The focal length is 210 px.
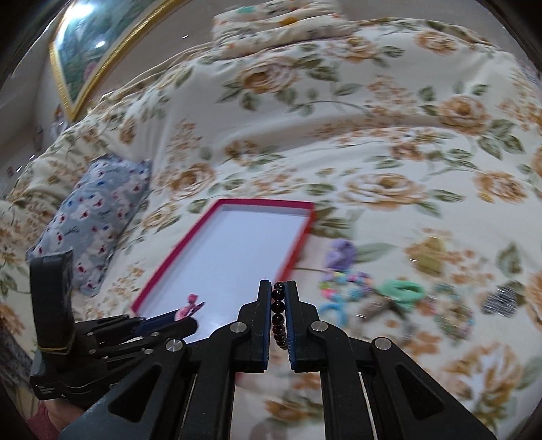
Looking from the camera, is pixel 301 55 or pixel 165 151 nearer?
pixel 301 55

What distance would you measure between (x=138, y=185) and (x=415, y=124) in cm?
87.8

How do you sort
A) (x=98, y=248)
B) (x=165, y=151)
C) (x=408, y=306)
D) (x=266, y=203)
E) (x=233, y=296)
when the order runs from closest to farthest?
(x=408, y=306)
(x=233, y=296)
(x=266, y=203)
(x=98, y=248)
(x=165, y=151)

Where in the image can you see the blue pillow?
(91, 216)

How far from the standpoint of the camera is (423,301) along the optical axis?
167mm

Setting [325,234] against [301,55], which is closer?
[325,234]

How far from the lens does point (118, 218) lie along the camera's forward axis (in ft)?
1.765

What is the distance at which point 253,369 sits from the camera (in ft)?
0.212

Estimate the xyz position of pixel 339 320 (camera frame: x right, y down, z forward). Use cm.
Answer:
(6.6, 8.8, 19.0)

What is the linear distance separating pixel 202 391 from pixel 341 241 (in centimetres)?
25.4

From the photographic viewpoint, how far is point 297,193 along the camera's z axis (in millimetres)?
387

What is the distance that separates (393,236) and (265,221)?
20.6cm

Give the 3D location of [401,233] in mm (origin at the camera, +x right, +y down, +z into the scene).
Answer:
(168, 2, 239)

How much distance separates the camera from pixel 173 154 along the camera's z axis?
576mm

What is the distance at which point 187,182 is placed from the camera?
58.0 centimetres

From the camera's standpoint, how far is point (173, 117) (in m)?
0.524

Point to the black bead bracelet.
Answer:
(278, 318)

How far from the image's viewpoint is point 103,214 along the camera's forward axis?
483 mm
